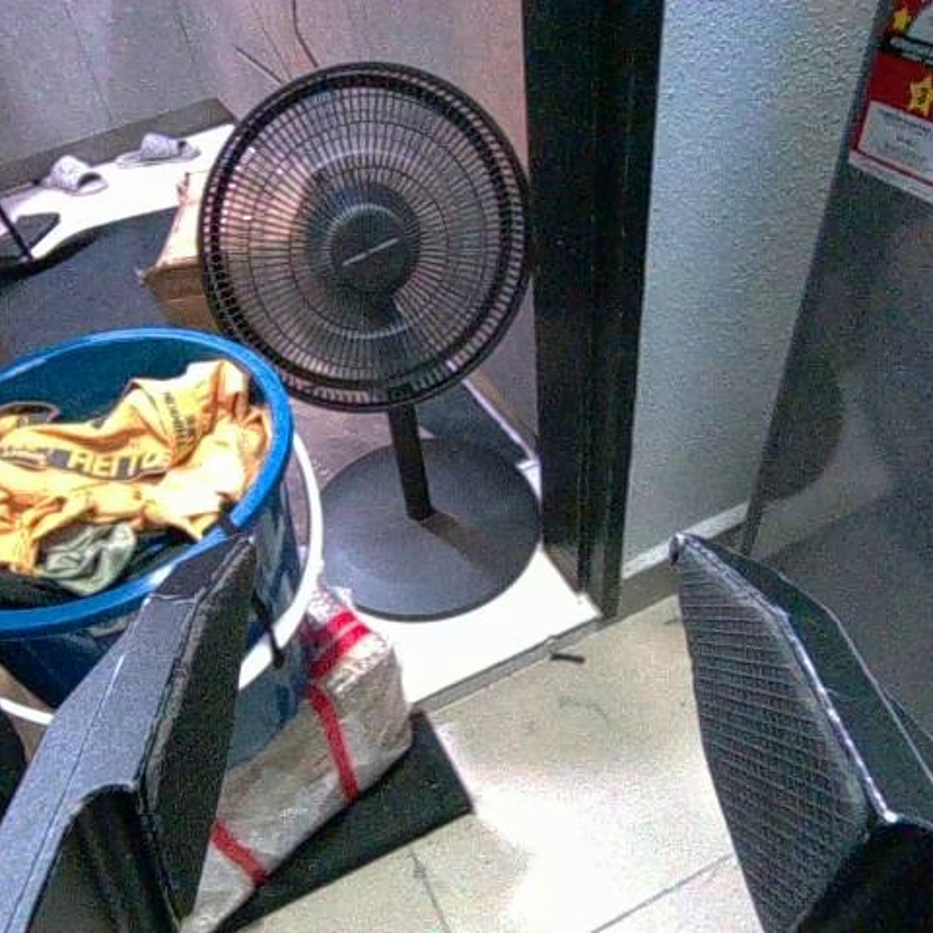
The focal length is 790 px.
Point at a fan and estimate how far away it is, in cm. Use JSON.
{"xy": [364, 238], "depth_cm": 75.4}
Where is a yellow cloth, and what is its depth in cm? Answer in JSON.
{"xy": [14, 475], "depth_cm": 57.0}
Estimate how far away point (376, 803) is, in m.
0.836
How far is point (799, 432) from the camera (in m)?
0.669
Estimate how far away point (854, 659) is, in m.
0.081
